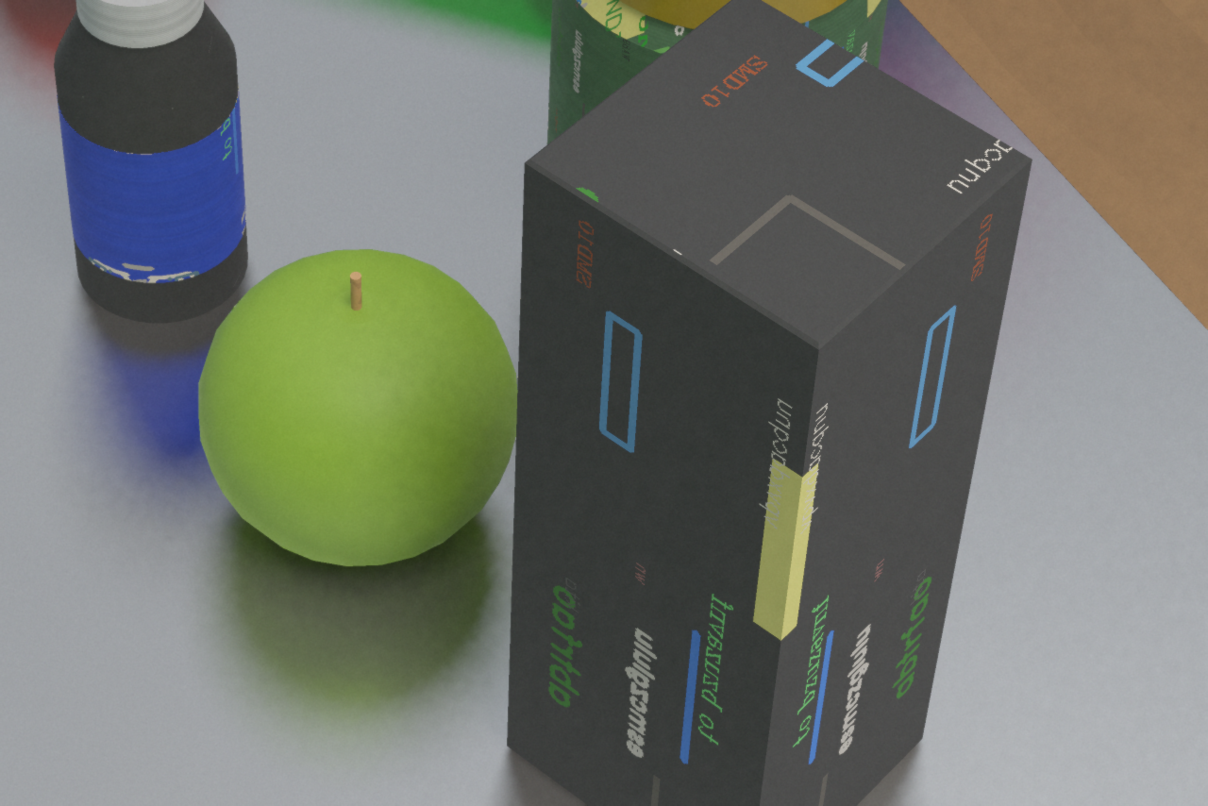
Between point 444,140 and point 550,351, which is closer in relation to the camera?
point 550,351

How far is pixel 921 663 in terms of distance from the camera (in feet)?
2.430

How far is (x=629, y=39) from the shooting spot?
791 mm

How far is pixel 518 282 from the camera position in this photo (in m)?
0.863

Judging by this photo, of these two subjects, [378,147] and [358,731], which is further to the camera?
[378,147]

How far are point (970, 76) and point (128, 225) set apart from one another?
243mm

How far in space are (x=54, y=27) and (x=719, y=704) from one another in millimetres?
331

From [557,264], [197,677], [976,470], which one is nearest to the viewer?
[557,264]

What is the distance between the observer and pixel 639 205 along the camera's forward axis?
618 millimetres

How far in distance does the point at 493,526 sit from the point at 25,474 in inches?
4.51

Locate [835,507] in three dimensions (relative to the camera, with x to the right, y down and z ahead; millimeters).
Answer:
(45, 20, 646)

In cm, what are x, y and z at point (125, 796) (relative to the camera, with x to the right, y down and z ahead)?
(-10.8, 8.8, 75.3)

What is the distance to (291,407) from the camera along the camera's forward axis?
0.752 metres

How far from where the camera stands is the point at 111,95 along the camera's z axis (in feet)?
2.603

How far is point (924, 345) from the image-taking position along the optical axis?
25.11 inches

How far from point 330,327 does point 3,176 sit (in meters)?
0.162

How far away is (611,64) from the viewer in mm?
800
